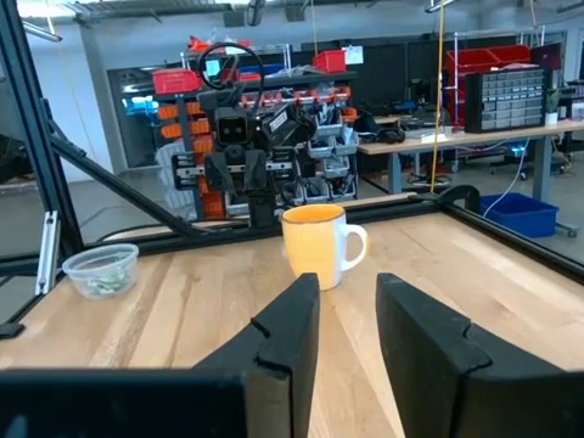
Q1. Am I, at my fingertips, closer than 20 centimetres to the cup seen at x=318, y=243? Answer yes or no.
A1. no

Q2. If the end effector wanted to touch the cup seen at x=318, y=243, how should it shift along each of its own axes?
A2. right: 0.1 centimetres, down: 14.7 centimetres, forward: 36.5 centimetres

